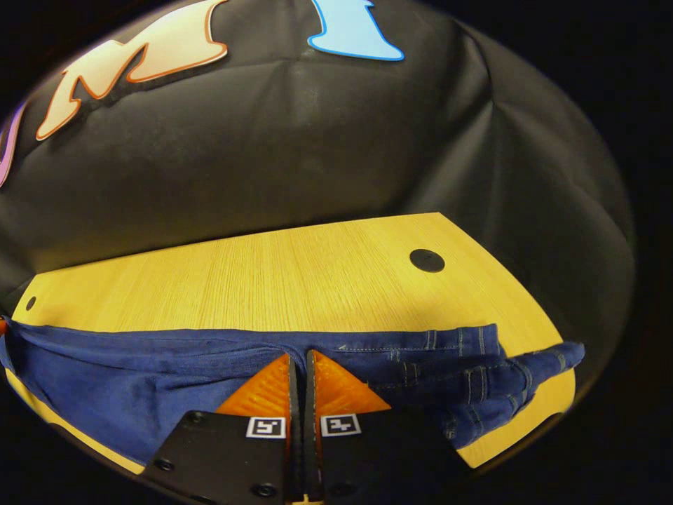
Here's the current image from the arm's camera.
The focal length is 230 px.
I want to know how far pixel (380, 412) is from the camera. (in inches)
2.6 inches
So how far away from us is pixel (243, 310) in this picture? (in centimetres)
23.6 centimetres
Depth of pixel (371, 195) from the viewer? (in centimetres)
43.3 centimetres
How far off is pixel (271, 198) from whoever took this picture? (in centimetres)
36.1 centimetres
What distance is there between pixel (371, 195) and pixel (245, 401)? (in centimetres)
42.6 centimetres
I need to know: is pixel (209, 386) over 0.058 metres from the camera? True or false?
true
